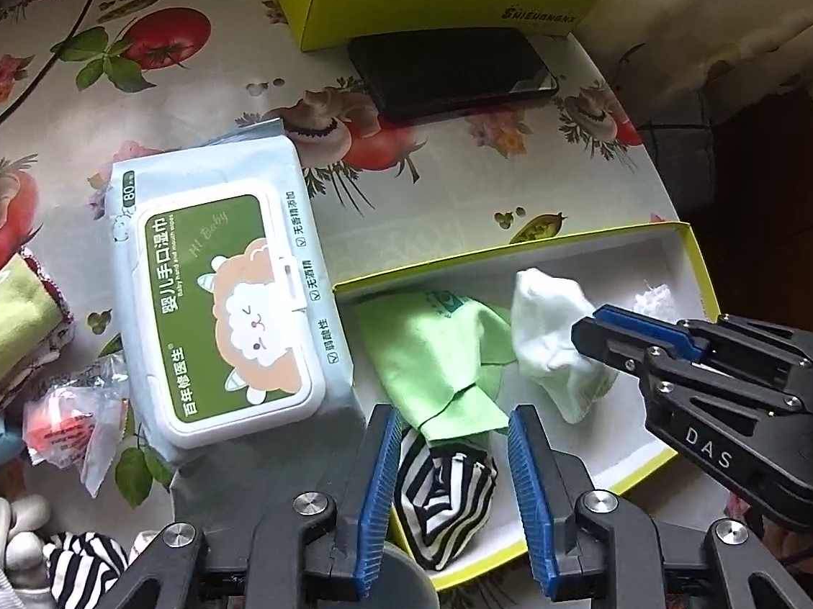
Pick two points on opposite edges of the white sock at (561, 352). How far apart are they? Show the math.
True size: about 8.9 cm
Edge pixels: (533, 267), (584, 418)
Size in the image = sqrt((584 - 533)^2 + (418 - 267)^2) = 159 px
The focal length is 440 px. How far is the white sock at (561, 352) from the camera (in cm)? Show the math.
Depth = focal length * true size / size in the image = 440 * 8.9 / 159 = 24.6 cm
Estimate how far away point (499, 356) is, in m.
0.252
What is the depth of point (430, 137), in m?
0.281
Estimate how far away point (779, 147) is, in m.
0.703
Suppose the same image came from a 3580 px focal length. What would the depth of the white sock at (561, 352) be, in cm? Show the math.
Depth = focal length * true size / size in the image = 3580 * 8.9 / 159 = 200.4 cm
